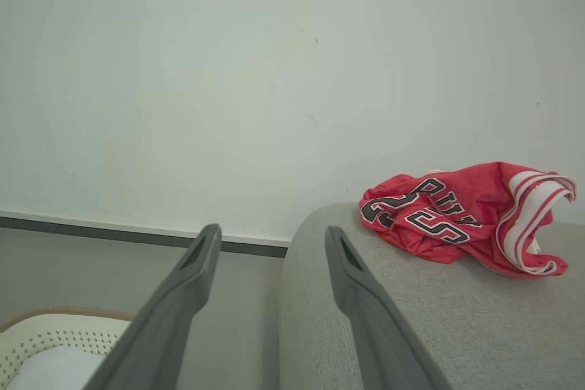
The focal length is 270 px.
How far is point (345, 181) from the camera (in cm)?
70.7
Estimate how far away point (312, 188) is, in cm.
72.0
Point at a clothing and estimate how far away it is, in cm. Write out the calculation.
Pixel: (473, 210)
Edge pixels: (366, 192), (541, 225)
Size in pixels = sqrt((541 - 366)**2 + (225 - 192)**2) = 178 px
True size ~ 20.7 cm
Depth = focal length * true size / size in pixels = 270 * 20.7 / 178 = 31.4 cm
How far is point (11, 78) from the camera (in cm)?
59.0
